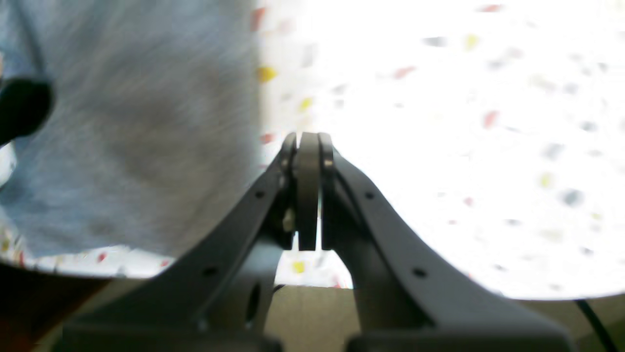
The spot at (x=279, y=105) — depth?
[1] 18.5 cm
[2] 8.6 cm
1
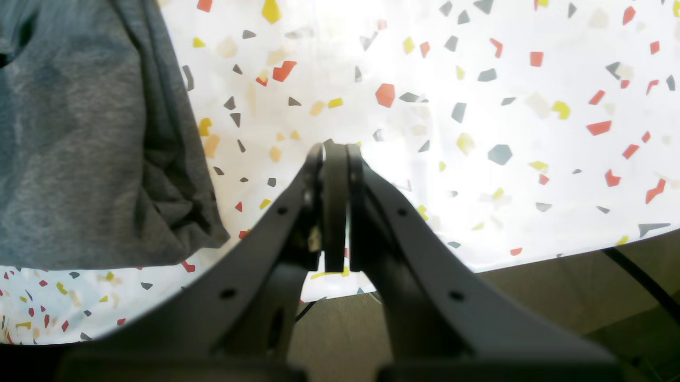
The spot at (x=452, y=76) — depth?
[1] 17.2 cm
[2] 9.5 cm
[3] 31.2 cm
1
